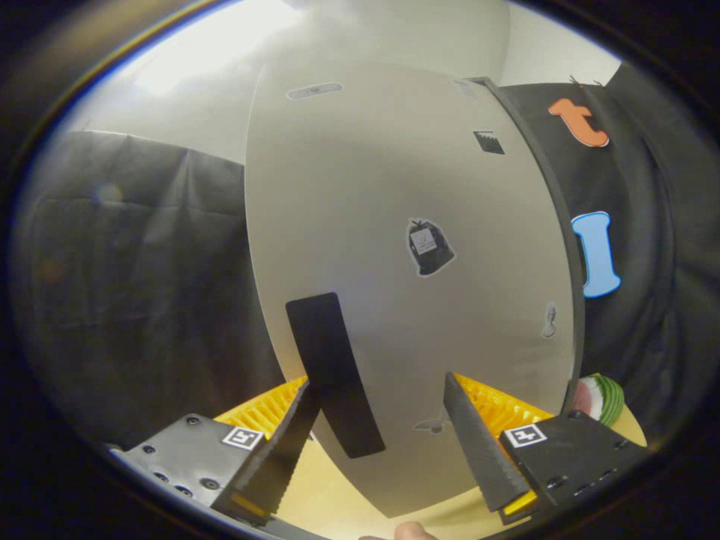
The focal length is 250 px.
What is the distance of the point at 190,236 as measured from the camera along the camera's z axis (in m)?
0.706

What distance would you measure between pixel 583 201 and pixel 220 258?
4.169 ft

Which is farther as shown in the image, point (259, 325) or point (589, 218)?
point (259, 325)

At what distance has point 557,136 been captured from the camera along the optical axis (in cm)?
49.7

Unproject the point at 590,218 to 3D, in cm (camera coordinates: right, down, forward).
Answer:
(70.3, -19.9, 49.2)

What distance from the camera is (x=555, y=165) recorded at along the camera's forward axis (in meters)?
0.539

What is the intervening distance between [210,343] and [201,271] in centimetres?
28.4

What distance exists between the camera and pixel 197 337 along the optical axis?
0.655 meters

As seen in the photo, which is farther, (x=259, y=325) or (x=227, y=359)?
(x=259, y=325)

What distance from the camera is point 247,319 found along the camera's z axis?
33.98 inches

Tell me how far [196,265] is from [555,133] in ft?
4.385

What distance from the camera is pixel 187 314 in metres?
0.648

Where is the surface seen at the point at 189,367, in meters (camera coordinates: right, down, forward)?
(-0.565, 0.345, 0.588)

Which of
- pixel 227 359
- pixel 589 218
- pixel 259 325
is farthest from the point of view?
pixel 259 325

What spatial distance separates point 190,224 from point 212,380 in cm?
61.4

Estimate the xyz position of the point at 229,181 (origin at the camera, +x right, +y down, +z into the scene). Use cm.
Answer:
(-57.1, -43.2, 88.6)

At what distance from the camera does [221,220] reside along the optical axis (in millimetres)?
842

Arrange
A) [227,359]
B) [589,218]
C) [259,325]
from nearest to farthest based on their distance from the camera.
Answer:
[589,218] < [227,359] < [259,325]

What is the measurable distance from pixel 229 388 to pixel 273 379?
19.8 centimetres

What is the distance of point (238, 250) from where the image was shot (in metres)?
0.901

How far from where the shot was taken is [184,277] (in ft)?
2.179

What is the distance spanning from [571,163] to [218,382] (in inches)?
57.05
